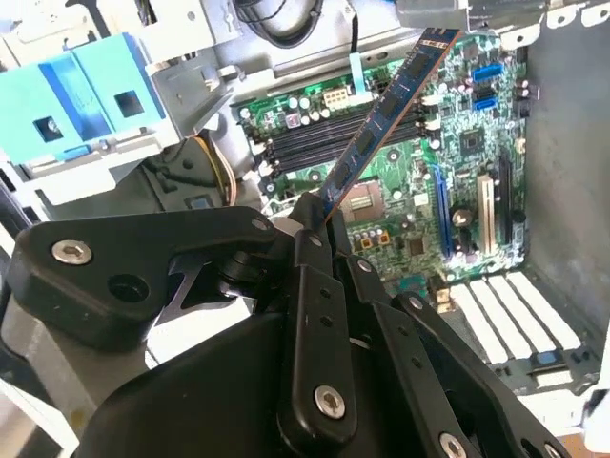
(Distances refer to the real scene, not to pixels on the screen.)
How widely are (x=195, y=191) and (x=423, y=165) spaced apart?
22.2cm

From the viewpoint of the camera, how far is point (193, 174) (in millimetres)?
366

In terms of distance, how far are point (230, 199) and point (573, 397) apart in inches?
12.80

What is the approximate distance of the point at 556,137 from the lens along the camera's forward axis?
0.302 m

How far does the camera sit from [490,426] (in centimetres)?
8.1

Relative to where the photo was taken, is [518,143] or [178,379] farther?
[518,143]

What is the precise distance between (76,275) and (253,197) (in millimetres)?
316

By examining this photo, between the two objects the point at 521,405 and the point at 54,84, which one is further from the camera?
the point at 54,84

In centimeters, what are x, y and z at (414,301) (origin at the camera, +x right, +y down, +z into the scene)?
(3.3, 2.2, 11.4)

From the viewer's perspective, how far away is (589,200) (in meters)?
0.281

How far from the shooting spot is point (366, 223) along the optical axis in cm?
38.3

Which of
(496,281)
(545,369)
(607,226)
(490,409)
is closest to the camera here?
(490,409)

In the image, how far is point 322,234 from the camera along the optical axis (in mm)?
136

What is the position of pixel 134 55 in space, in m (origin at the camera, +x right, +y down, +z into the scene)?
(-0.076, -0.077, 0.167)

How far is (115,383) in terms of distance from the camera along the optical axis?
0.205 feet

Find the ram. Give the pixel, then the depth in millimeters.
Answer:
(381, 120), 143 millimeters

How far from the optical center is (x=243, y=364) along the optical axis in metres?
0.070

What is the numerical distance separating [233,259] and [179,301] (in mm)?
20
